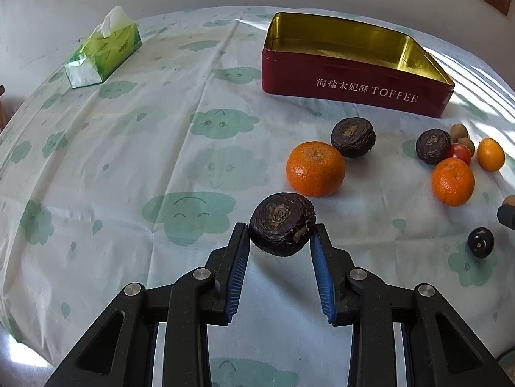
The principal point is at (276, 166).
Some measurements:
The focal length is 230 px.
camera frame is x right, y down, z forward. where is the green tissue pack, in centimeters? (-27.6, -21.4, 27.5)
